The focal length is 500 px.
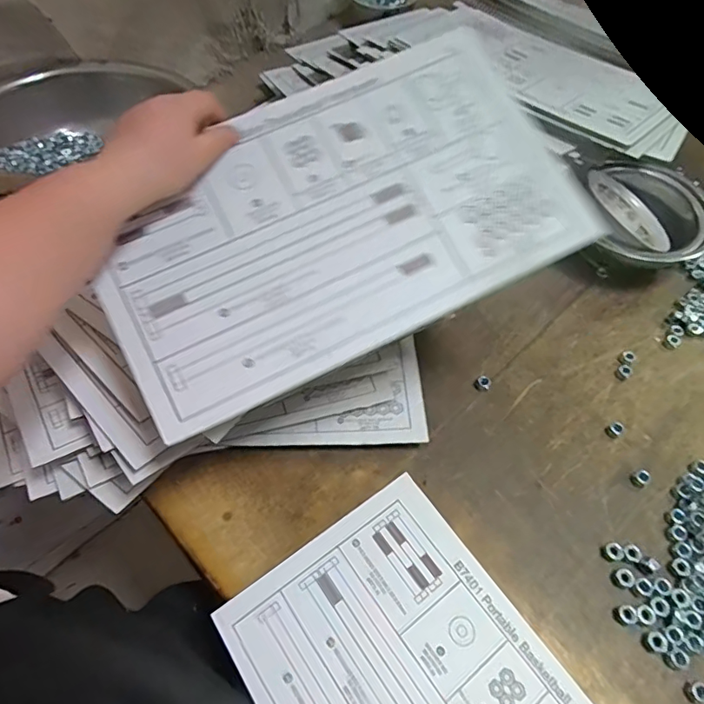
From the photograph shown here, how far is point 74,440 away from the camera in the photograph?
447 mm

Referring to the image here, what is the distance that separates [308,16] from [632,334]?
998 millimetres

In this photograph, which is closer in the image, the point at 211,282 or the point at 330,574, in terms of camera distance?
the point at 211,282

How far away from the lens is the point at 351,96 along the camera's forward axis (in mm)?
432

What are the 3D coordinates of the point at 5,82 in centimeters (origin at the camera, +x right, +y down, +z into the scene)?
(-52.1, -40.6, 74.9)

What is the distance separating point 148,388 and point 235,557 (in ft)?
0.669

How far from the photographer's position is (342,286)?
15.51 inches

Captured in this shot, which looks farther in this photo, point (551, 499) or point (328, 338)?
point (551, 499)

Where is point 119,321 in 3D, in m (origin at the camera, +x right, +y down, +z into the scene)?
(-0.171, -0.023, 0.366)

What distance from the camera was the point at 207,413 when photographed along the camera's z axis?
1.175ft

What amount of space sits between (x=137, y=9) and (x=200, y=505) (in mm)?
850

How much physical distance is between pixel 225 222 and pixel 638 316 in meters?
0.557

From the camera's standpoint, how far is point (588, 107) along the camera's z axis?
68.1 cm

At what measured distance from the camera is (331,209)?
40.7 centimetres

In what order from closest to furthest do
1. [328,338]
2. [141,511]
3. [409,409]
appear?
[328,338] → [409,409] → [141,511]

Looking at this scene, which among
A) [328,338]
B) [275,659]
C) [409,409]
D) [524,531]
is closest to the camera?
[328,338]

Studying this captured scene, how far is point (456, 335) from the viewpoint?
62.2 cm

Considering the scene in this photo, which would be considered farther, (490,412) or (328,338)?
(490,412)

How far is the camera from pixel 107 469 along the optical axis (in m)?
0.449

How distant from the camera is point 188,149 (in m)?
0.380

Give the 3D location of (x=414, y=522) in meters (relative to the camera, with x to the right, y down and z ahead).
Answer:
(0.062, 0.169, 0.494)

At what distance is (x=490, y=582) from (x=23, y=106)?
0.916 meters

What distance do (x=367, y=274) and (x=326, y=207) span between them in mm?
66
